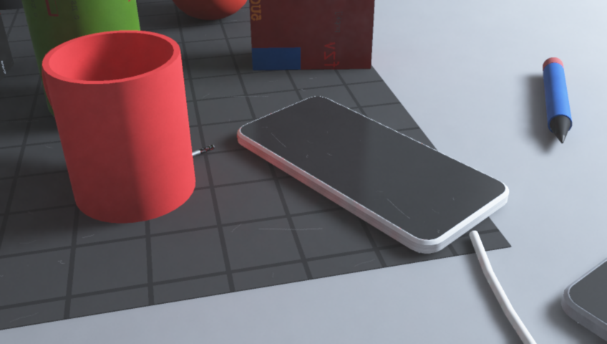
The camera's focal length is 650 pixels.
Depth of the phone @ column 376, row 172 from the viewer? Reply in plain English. Maybe 358 millimetres.
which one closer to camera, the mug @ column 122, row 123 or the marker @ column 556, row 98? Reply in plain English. The closer one is the mug.
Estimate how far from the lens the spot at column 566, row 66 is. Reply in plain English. That's 494 millimetres.
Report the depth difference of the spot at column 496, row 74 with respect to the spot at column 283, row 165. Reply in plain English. 113 millimetres behind.
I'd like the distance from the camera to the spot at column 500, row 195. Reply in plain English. The spot at column 500, row 195 sits about 339 millimetres away.
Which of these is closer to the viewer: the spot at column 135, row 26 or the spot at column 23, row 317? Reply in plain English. The nearer one is the spot at column 23, row 317.
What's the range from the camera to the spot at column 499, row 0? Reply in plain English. Roughly 621 millimetres.
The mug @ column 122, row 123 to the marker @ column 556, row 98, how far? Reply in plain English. 273 millimetres
